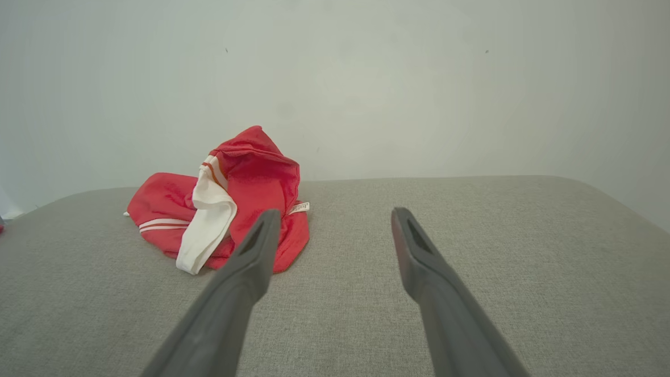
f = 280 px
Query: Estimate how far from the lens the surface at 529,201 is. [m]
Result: 0.367 m
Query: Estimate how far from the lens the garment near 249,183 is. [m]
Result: 0.324 m
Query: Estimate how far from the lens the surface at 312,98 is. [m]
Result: 0.635 m
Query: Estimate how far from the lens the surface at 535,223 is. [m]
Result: 0.320 m
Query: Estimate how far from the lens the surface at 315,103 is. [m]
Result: 0.639 m
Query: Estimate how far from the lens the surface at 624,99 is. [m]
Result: 0.536 m
